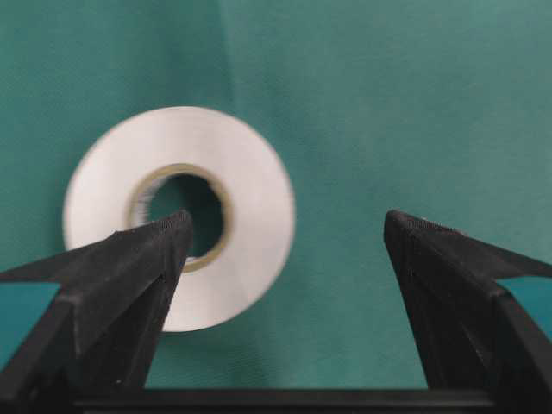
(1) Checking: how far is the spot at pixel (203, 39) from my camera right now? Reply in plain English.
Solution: The depth of the spot at pixel (203, 39) is 20.4 cm.
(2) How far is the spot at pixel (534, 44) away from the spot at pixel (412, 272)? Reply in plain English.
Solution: Measured in 3D, the distance from the spot at pixel (534, 44) to the spot at pixel (412, 272) is 12.4 cm.
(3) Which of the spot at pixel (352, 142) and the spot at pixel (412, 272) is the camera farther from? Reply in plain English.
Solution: Of the spot at pixel (352, 142) and the spot at pixel (412, 272), the one sitting further away is the spot at pixel (352, 142).
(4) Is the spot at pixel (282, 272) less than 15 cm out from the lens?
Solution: Nope.
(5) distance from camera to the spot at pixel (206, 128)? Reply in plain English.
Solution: The estimated depth of the spot at pixel (206, 128) from the camera is 18.5 cm.
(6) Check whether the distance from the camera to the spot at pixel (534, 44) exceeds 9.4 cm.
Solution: Yep.
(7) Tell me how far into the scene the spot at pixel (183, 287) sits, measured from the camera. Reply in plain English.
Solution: The camera's distance to the spot at pixel (183, 287) comes out to 18.4 cm.
